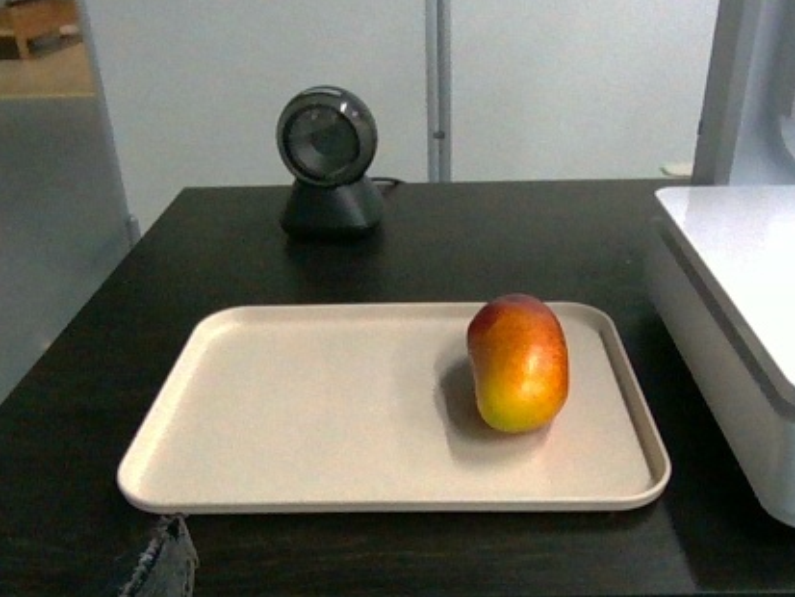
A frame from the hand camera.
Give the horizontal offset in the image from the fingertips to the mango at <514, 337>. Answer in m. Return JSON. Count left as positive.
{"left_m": -0.04}
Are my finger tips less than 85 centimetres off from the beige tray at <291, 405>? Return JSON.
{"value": true}
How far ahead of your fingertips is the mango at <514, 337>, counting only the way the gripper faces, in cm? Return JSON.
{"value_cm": 32}
